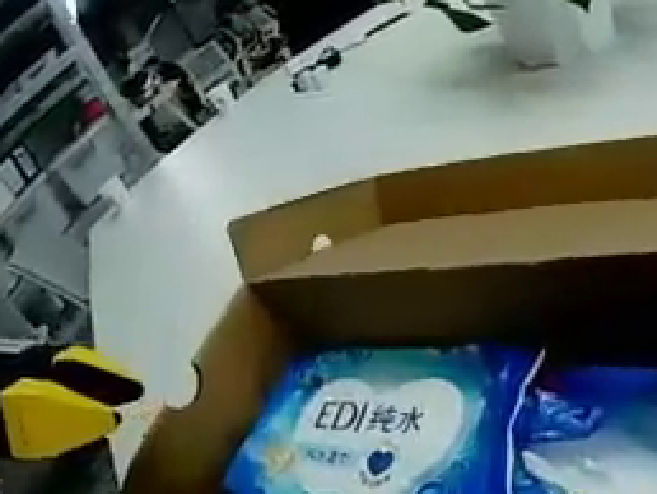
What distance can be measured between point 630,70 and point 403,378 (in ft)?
1.33

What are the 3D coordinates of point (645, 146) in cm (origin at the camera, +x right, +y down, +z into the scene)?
(19.0, -6.5, 28.4)

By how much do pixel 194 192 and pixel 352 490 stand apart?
82.3cm

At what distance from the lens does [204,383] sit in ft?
0.97

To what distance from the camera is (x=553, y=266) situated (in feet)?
0.64

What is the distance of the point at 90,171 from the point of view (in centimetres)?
206.7

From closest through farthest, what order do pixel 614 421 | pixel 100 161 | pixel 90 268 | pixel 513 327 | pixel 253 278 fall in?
pixel 614 421 < pixel 513 327 < pixel 253 278 < pixel 90 268 < pixel 100 161

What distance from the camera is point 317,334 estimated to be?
0.32 meters

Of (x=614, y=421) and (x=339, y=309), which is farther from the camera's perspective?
(x=339, y=309)

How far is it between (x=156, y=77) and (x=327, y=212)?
19.096ft

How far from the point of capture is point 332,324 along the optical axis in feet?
1.01

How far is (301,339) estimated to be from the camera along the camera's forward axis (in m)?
0.34

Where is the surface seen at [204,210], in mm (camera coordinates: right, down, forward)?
(-203, -59, 856)

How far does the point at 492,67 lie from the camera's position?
651mm

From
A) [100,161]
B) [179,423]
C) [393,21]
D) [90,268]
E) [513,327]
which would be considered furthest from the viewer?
[100,161]

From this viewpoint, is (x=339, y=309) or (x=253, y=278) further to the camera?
(x=253, y=278)

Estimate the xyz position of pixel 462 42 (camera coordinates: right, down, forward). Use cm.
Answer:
(20.1, -33.8, 81.8)

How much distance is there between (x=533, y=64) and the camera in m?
0.58

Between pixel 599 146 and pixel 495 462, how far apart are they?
21.8cm

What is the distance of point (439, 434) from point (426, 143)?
15.75 inches

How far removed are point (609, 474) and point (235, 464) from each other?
212 millimetres

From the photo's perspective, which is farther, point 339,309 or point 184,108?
point 184,108

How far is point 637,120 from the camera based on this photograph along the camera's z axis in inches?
15.08
